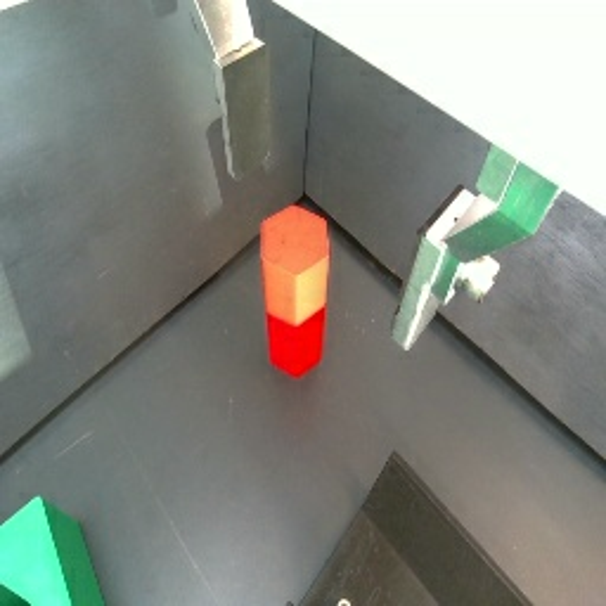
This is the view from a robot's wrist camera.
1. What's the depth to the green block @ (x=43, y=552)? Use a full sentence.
Looking through the camera, the green block @ (x=43, y=552) is about 8.2 inches away.
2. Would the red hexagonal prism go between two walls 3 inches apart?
Yes
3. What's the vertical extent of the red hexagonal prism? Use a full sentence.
In this pose, the height of the red hexagonal prism is 4.0 inches.
